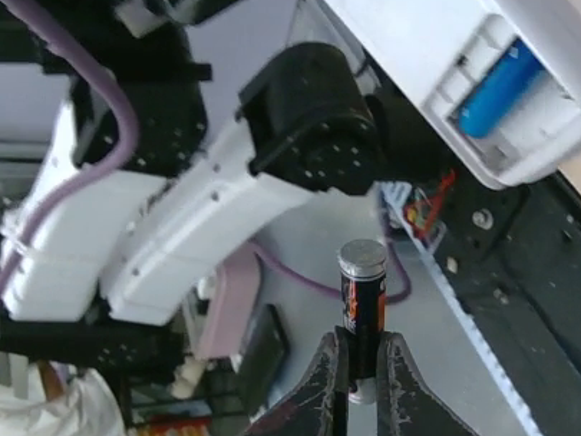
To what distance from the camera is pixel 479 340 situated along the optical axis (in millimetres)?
425

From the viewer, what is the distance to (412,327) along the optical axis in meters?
0.507

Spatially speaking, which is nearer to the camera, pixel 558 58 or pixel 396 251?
pixel 558 58

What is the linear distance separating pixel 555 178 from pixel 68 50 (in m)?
0.280

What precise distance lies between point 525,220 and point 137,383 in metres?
3.028

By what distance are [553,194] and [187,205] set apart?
24.4cm

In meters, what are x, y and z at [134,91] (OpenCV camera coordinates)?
(-0.074, -0.061, 0.319)

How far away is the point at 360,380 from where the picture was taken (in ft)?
0.438

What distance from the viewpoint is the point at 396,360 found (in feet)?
0.387

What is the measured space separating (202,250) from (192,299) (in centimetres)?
54.4

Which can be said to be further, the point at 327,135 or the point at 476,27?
the point at 327,135

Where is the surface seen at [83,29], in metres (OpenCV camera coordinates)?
(-0.092, -0.085, 0.303)

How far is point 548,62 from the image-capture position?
0.398ft

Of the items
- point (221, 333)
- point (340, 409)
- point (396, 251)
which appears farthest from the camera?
point (221, 333)

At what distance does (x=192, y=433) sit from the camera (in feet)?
13.592

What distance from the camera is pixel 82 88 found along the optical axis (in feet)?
1.167

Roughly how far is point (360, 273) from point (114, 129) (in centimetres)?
24.1

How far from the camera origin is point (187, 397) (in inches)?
129.38

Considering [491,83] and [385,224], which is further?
[385,224]

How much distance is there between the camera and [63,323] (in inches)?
19.04

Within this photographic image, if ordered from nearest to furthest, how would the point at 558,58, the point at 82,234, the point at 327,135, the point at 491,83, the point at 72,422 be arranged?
the point at 558,58
the point at 491,83
the point at 327,135
the point at 82,234
the point at 72,422

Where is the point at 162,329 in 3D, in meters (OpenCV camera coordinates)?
(-0.104, 0.093, 0.533)

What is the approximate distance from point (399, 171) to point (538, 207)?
9.9cm
